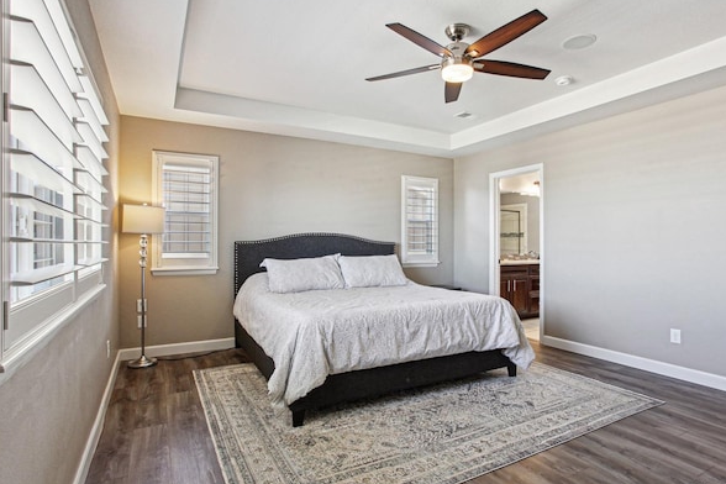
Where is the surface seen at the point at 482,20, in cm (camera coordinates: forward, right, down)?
(280, 80, -149)

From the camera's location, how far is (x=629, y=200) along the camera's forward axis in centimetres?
402

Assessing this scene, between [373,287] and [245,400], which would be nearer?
[245,400]

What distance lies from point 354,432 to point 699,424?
7.40ft

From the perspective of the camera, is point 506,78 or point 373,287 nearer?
point 506,78

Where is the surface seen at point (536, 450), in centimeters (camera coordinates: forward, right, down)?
(241, 100, 119)

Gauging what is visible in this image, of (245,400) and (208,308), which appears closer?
(245,400)

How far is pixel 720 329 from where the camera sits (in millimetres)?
3374

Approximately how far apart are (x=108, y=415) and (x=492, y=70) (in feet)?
11.6

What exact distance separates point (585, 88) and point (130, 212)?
14.3 ft

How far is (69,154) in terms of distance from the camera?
5.18 ft

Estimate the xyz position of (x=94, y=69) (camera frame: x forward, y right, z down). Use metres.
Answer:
(2.58, -1.61, -1.04)

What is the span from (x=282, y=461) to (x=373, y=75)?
3067 mm

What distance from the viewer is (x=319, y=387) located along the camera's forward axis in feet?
9.12

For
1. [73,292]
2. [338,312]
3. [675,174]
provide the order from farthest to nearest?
1. [675,174]
2. [338,312]
3. [73,292]

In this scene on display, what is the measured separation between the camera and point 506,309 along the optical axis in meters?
3.56

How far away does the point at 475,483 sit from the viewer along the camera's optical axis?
2.11 metres

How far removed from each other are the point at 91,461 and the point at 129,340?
7.20 ft

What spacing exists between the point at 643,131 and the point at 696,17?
134 cm

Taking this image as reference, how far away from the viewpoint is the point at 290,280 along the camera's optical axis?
4331 mm

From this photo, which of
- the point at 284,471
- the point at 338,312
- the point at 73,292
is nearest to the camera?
the point at 73,292

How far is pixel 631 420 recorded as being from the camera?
9.14 feet

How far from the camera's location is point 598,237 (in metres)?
4.31
